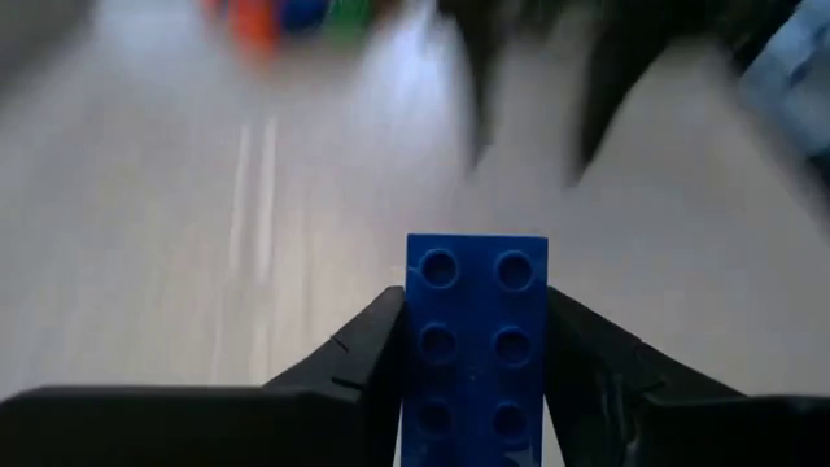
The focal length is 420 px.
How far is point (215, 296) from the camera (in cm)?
22.9
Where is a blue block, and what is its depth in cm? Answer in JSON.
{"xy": [476, 276], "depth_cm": 9.4}
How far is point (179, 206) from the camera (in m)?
0.259
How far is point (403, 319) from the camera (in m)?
0.091
